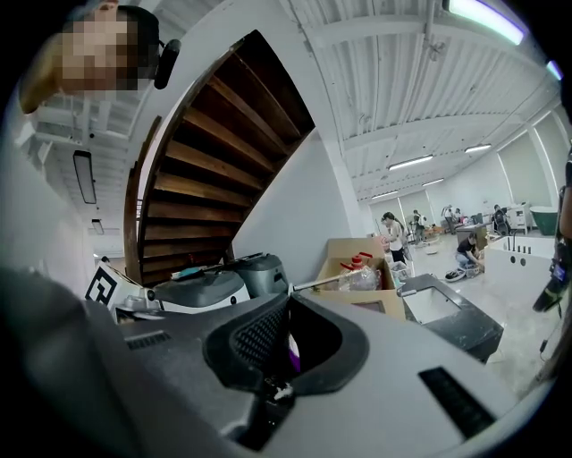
> Can you tell how far the point at [231, 229] is from the camera in cm?
193
> Can you tell how far the point at [308, 115] is from the camera in cm?
131
> Can you tell how far the point at [405, 193] is from the camera in cm?
362
> Can you tell how far the point at [370, 294] is from the camera in cm?
65
> Can you tell how far the point at [257, 165] is from the camera in cm?
140
> Can you tell how far the point at [306, 156] is from the camera in cm?
155
